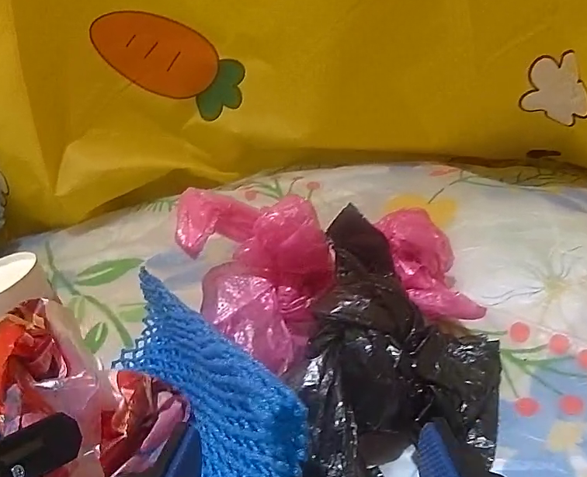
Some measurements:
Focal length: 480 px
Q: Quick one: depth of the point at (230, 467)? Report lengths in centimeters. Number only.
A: 13.2
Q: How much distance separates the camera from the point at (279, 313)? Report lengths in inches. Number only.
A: 7.9
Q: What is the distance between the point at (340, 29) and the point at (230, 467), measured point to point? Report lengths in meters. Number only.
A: 0.324
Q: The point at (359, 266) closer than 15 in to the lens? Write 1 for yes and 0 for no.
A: 1
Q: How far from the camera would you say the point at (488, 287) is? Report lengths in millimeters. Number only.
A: 269
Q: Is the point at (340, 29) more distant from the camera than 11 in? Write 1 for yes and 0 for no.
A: 1
